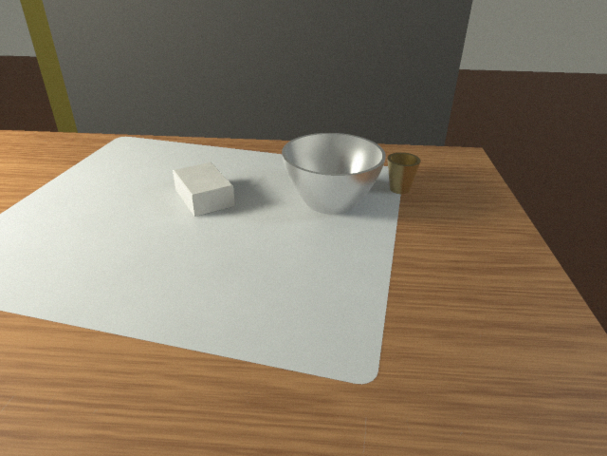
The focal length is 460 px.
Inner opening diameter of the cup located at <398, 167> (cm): 3.7
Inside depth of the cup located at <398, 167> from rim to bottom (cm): 4.5
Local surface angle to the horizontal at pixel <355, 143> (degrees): 78
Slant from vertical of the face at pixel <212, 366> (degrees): 90
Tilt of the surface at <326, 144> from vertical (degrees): 16
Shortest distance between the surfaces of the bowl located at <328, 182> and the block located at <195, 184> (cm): 7.4
